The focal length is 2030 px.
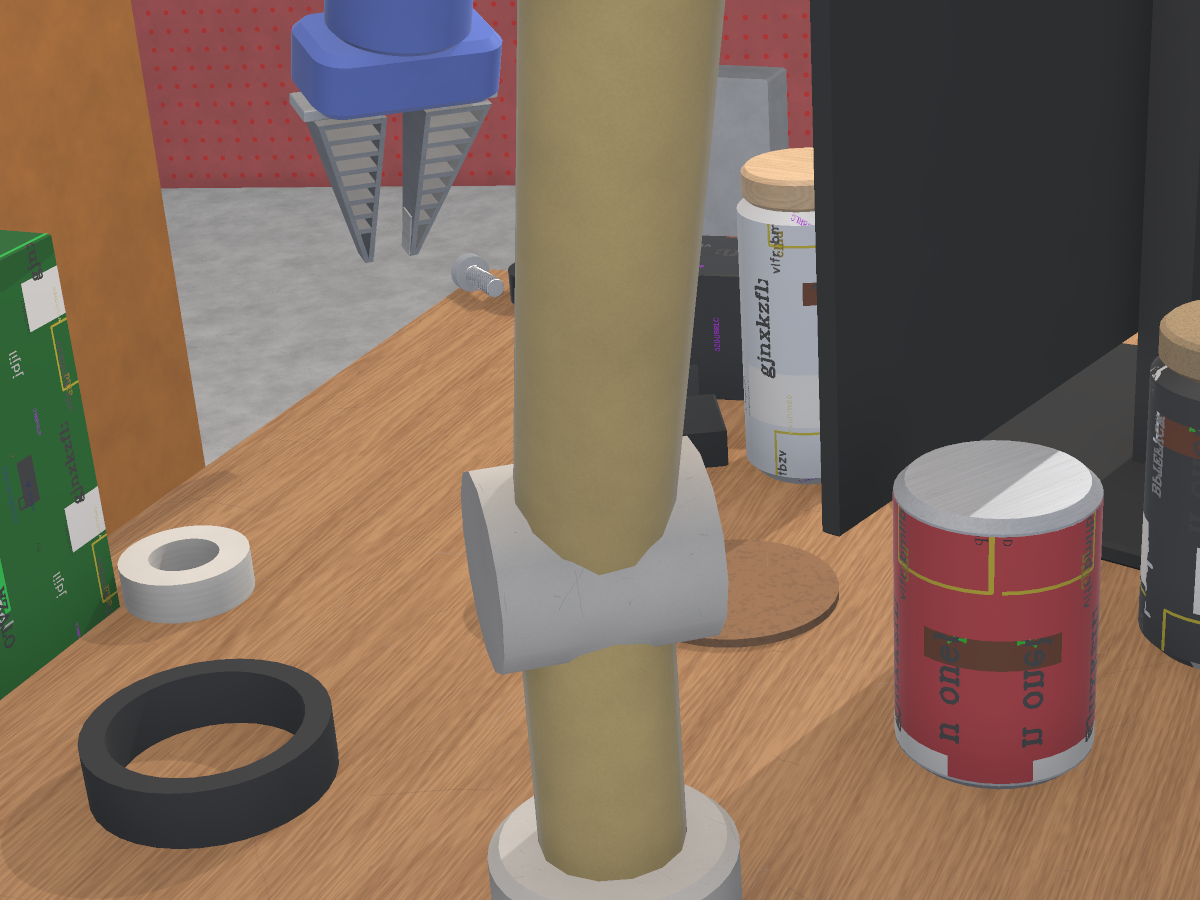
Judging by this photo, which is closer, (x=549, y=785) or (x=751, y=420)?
(x=549, y=785)

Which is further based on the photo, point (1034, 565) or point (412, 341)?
point (412, 341)

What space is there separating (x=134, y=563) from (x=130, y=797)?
0.644 feet

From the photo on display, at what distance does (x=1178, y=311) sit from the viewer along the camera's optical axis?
0.79 meters

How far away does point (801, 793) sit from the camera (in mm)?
747

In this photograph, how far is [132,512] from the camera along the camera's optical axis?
2.46 meters

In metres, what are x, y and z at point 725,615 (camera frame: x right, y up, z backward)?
(0.038, -0.050, -0.614)

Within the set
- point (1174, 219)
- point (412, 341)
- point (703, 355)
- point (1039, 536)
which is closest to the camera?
point (1039, 536)

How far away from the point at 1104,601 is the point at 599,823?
1.030 ft

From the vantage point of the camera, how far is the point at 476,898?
0.70 metres

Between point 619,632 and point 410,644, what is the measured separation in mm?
277

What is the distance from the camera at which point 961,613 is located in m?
0.71

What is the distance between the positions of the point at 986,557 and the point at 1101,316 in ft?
0.81

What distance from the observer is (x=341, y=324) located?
11.233 ft

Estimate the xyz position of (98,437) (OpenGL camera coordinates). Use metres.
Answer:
(-0.589, 0.015, -2.386)

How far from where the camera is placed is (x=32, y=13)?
86.56 inches

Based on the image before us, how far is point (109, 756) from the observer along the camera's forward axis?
2.483ft

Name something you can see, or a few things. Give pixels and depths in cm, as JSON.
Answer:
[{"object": "can", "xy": [996, 612], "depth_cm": 70.7}]
